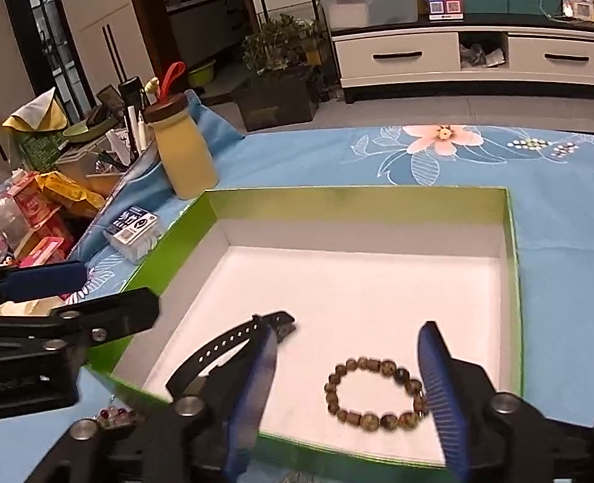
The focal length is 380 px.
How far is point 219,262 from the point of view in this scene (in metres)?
0.385

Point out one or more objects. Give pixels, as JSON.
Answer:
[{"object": "bracelet", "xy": [386, 419]}]

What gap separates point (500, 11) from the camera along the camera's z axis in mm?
1514

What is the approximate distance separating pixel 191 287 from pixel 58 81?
397.4 cm

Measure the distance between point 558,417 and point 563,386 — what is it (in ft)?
0.077

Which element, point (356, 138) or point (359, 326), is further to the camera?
point (356, 138)

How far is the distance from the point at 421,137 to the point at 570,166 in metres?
0.206

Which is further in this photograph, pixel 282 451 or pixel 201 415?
pixel 282 451

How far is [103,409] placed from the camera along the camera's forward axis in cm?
27.8

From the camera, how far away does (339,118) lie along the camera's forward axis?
69.27 inches

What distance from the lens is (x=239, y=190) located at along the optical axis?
34.6cm

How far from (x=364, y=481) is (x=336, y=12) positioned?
1868 mm

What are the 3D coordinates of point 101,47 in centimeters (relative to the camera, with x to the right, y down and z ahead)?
(-158.0, -147.3, 239.8)

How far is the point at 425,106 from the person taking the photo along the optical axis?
5.389ft

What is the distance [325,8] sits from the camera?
1580 mm

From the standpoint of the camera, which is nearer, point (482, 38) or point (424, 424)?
point (424, 424)

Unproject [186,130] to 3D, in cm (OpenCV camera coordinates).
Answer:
(-15.2, -14.7, 48.1)

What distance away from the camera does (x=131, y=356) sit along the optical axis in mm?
278
